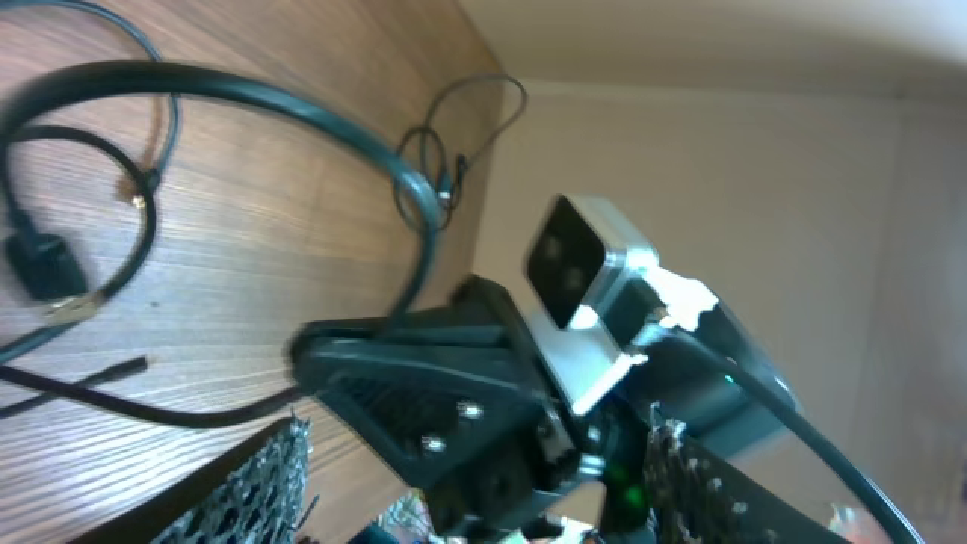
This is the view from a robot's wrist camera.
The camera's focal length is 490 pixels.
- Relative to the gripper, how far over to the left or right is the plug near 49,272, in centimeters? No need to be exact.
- 26 cm to the left
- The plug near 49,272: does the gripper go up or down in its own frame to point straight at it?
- down
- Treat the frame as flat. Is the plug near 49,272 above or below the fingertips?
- above
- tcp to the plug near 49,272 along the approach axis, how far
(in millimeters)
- 189 mm
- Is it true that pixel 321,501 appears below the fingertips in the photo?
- yes
